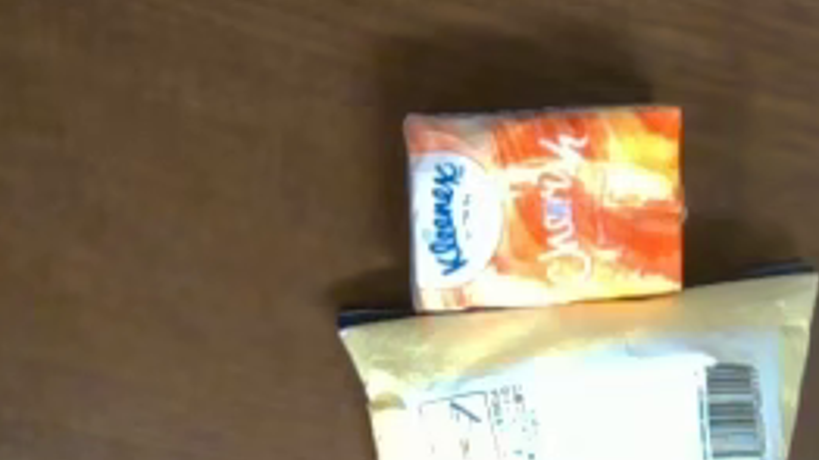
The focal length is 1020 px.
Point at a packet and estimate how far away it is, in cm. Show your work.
Pixel: (548, 201)
Edge pixels: (414, 214), (680, 202)
Size in the image = sqrt((680 - 414)**2 + (214 - 202)**2) = 266 px
Physical size ~ 7.1 cm
Depth = focal length * physical size / size in the image = 1020 * 7.1 / 266 = 27.2 cm
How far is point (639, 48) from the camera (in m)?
0.293
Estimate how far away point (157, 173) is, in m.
0.299
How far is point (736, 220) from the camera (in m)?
0.301
